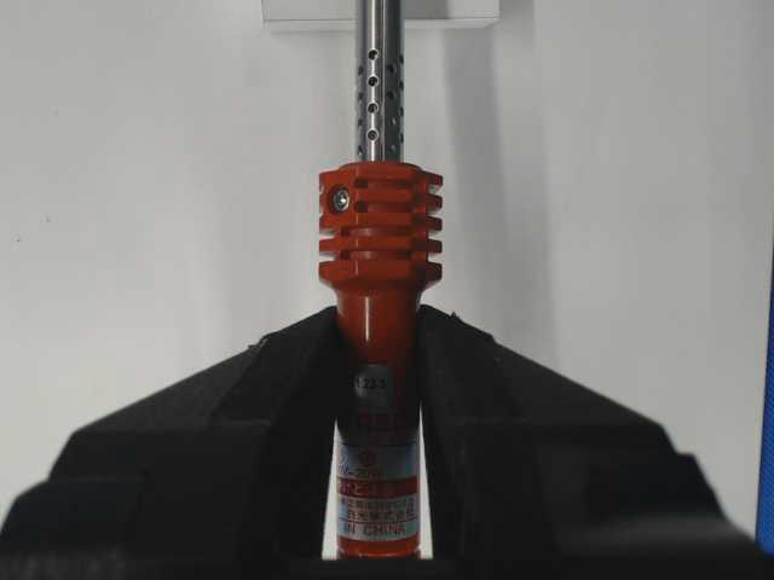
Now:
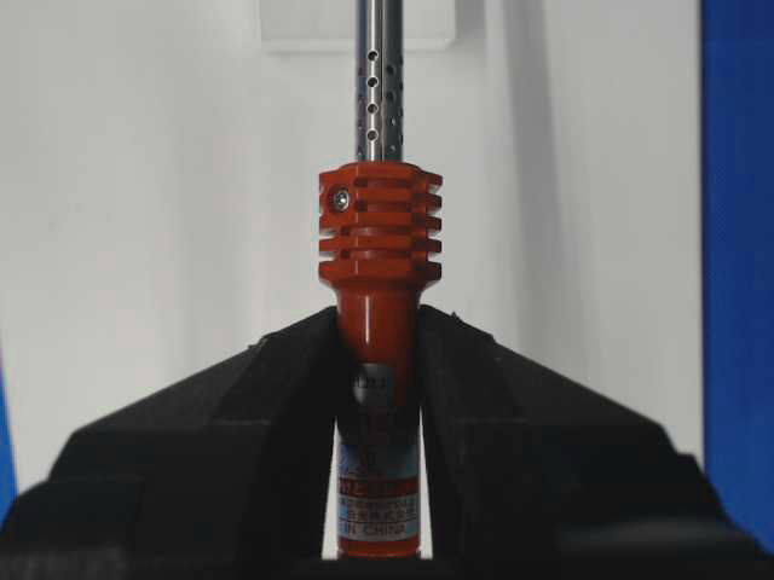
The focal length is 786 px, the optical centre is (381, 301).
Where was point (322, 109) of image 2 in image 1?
[335, 101]
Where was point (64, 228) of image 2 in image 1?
[33, 243]
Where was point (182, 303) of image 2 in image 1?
[172, 328]
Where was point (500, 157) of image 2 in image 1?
[545, 157]
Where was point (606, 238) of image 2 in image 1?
[665, 251]
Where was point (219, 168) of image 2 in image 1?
[213, 172]
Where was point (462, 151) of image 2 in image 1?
[501, 150]
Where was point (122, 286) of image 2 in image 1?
[103, 309]
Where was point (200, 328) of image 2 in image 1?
[193, 355]
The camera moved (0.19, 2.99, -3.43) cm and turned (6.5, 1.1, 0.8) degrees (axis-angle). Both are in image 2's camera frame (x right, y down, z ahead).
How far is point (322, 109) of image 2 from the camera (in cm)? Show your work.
In image 1: (335, 101)
Lens distortion: small
Corrected for the turn = (335, 101) rotated by (-6.5, -1.1, -0.8) degrees = (319, 194)
Disparity in y = 194 - 109 = 85 px
Pixels from centre = 194 - 301 = -107 px
Depth = (focal length * move down - pixels from centre * move ahead) / disparity = (786 * 2.99 - (-107) * (-3.43)) / 85 = (2350.14 - 367.01) / 85 = 1983.13 / 85 = 23.3 cm
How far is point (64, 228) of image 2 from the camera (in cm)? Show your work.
In image 1: (33, 243)
Lens distortion: small
Corrected for the turn = (33, 243) rotated by (-6.5, -1.1, -0.8) degrees = (15, 337)
Disparity in y = 337 - 228 = 109 px
Pixels from centre = 337 - 301 = 36 px
Depth = (focal length * move down - pixels from centre * move ahead) / disparity = (786 * 2.99 - 36 * (-3.43)) / 109 = (2350.14 - (-123.48)) / 109 = 2473.62 / 109 = 22.7 cm
